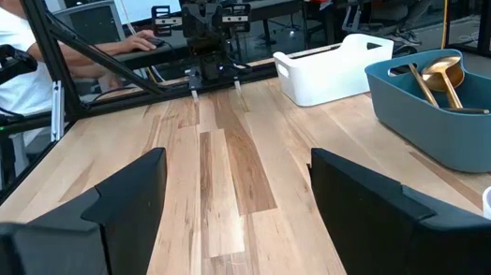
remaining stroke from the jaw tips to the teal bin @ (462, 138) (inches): 6.8
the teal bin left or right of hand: right
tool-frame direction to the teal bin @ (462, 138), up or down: down
